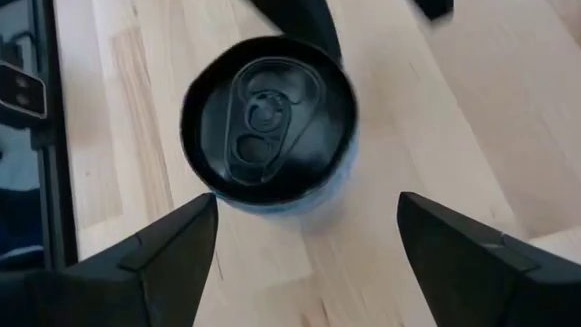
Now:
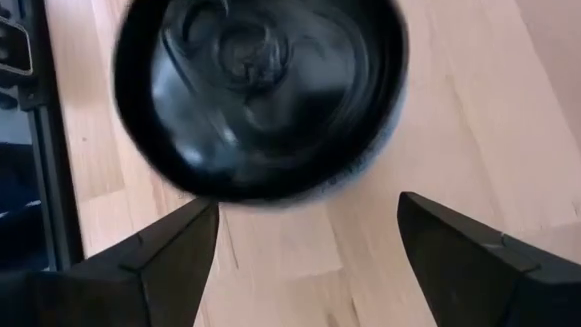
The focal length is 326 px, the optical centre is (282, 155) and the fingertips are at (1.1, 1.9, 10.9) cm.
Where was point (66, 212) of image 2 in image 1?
[66, 240]
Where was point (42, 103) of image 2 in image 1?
[51, 142]
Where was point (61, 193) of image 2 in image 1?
[62, 224]
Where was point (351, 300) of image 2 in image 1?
[322, 303]
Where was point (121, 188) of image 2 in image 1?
[119, 215]
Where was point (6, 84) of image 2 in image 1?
[19, 126]
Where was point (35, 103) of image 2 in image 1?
[45, 142]
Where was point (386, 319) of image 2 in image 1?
[352, 318]
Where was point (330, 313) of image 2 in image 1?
[304, 314]
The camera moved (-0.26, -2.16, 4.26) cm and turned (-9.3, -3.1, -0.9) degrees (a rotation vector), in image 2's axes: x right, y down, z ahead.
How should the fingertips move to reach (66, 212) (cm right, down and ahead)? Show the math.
Same point in image 1: (66, 240)
Lens distortion: small
Corrected for the turn = (66, 240) rotated by (9.3, 3.1, 0.9) degrees = (95, 180)
Shift in y = 180 - 212 = -32 px
Pixels from centre = 180 - 155 = 25 px
Depth = (focal length * move down - pixels from centre * move ahead) / shift = (326 * (-2.16) - 25 * 4.26) / (-32) = (-704.16 - 106.5) / (-32) = -810.66 / (-32) = 25.3 cm
Right of the camera ≈ -17.0 cm
Down from the camera ≈ 4.5 cm
From the fingertips = (right, down, depth) - fingertips = (-17.0, 4.5, 25.3) - (1.1, 1.9, 10.9) = (-18.1, 2.6, 14.4) cm
Between the fingers? no
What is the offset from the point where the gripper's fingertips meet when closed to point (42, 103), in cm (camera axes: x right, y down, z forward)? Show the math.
Same point in image 1: (51, 142)
Lens distortion: small
Corrected for the turn = (51, 142) rotated by (9.3, 3.1, 0.9) degrees = (73, 86)
Shift in x = 73 - 42 = 31 px
Pixels from centre = 73 - 282 = -209 px
Depth = (focal length * move right - pixels from centre * move ahead) / shift = (326 * (-0.26) - (-209) * 4.26) / 31 = (-84.76 - (-890.34)) / 31 = 805.58 / 31 = 26.0 cm
Right of the camera ≈ -19.4 cm
Down from the camera ≈ -4.2 cm
From the fingertips = (right, down, depth) - fingertips = (-19.4, -4.2, 26.0) - (1.1, 1.9, 10.9) = (-20.5, -6.1, 15.1) cm
Between the fingers? no
